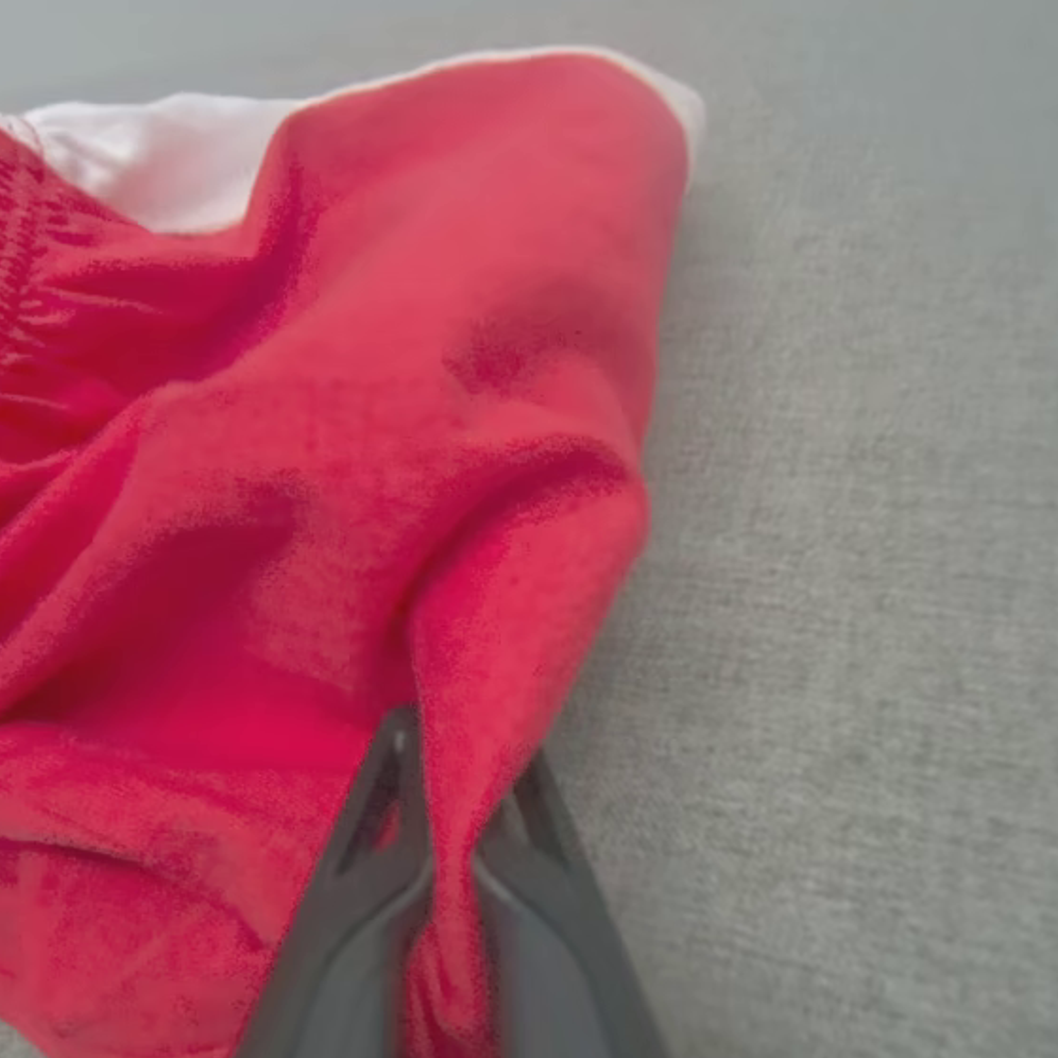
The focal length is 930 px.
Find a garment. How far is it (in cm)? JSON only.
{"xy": [125, 443], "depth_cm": 12.2}
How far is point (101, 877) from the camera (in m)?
0.115
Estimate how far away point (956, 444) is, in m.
0.126
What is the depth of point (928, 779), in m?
0.103
